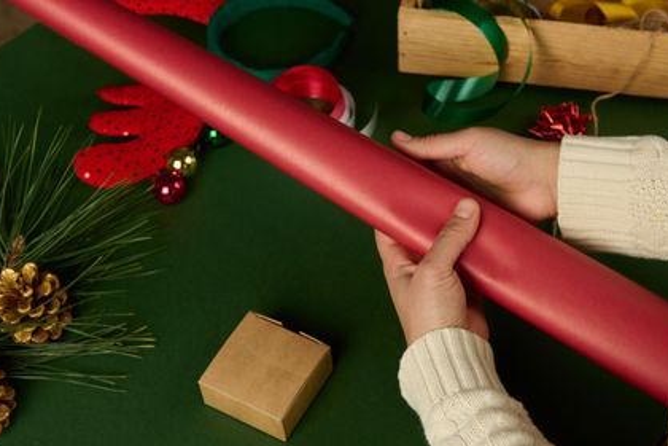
To grasp the pine cone seen at (x=31, y=305), the gripper must open about 7.6 centimetres.
